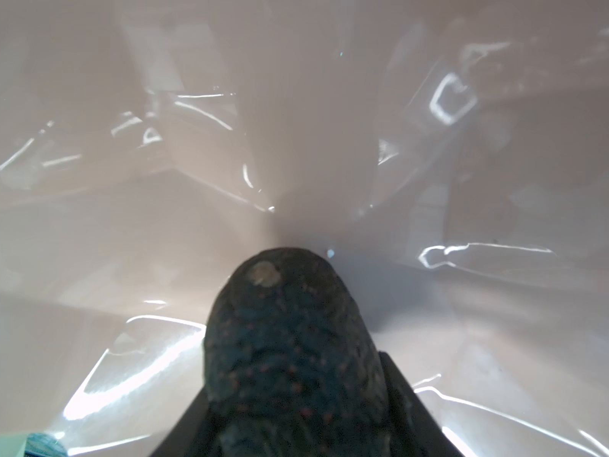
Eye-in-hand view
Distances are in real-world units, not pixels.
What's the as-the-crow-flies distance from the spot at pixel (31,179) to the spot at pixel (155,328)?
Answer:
6.1 centimetres.
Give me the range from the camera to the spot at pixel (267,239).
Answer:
8.4 centimetres.
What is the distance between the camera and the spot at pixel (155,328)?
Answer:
9.9 centimetres.
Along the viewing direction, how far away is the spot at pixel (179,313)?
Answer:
9.7 centimetres.
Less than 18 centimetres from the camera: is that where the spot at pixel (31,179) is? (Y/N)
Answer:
Y.
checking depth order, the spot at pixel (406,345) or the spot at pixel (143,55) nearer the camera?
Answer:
The spot at pixel (143,55).
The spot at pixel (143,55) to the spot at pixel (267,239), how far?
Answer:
5.7 centimetres.
